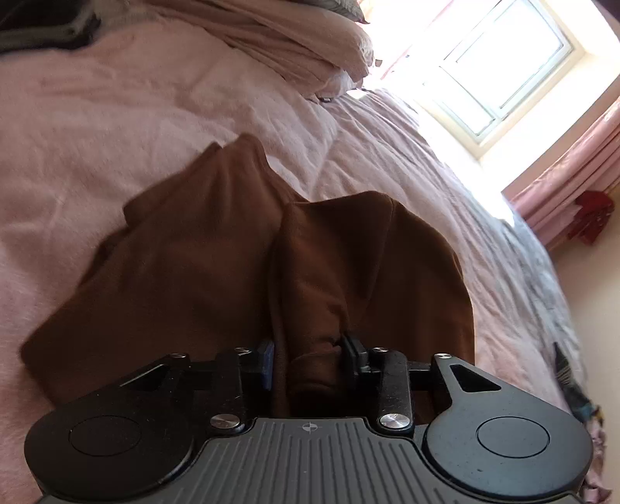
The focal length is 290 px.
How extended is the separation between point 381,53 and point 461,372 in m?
1.72

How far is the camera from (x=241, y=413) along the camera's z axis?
61 millimetres

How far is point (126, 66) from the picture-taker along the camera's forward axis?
275 mm

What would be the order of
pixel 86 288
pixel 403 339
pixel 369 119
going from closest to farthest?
pixel 86 288 < pixel 403 339 < pixel 369 119

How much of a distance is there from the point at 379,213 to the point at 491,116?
263.1 centimetres

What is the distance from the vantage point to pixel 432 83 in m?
1.85

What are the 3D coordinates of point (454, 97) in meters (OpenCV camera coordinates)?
(1.239, -1.445, 1.877)

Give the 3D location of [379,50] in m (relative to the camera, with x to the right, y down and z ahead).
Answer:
(0.407, -1.202, 1.218)

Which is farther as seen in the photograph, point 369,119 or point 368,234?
point 369,119

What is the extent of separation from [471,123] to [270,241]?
8.679 feet

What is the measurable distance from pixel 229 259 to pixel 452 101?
101.95 inches

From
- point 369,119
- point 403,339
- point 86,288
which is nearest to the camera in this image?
point 86,288

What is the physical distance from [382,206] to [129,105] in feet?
0.94

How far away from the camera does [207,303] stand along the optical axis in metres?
0.13

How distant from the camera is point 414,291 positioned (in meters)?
0.17

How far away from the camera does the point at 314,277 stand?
144 millimetres

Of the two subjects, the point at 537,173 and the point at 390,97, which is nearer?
the point at 390,97

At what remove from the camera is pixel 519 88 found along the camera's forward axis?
5.152ft

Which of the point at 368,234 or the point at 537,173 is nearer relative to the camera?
the point at 368,234

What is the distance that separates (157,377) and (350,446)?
5.9 cm

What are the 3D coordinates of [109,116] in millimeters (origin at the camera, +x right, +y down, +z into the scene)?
(-179, -143, 197)

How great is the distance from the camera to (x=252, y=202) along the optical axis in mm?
183

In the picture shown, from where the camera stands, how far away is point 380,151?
1.547 feet
